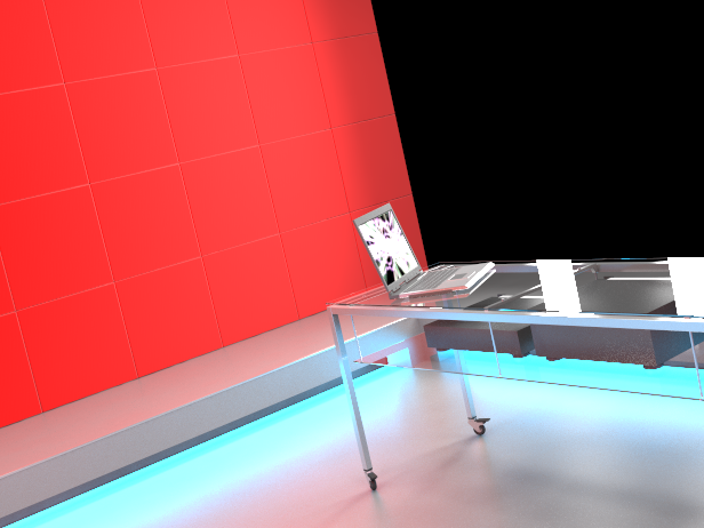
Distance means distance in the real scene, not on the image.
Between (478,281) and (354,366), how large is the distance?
1718 mm

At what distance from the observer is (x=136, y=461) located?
426 centimetres

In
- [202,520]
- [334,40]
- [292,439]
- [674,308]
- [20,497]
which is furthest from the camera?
[334,40]

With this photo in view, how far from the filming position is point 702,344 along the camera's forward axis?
9.25 feet

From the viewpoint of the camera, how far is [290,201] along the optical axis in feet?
18.6

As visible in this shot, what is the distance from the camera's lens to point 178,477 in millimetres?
4252

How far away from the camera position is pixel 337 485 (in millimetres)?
3753

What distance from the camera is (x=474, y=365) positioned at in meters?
3.13

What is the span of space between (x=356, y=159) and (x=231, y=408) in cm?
197

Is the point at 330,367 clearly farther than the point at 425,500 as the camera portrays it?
Yes

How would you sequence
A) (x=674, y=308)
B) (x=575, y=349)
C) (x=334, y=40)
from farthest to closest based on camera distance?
(x=334, y=40) → (x=575, y=349) → (x=674, y=308)

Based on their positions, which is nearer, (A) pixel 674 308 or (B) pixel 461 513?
(A) pixel 674 308

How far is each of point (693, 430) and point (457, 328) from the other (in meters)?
0.95

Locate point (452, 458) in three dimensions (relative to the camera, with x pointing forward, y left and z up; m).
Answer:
(3.75, -0.37, -0.72)

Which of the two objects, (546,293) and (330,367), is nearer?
(546,293)

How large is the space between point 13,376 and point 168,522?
1.41 meters

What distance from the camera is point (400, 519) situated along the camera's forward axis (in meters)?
3.32

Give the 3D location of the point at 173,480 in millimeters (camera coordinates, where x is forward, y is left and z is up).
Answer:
(4228, 737, -891)

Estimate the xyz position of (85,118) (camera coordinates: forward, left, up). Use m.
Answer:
(4.97, 1.31, 0.71)

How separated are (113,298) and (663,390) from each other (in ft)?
10.5

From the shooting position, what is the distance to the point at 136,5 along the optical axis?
16.8 ft

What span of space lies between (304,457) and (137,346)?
137cm

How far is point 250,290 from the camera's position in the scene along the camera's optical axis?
5514 mm
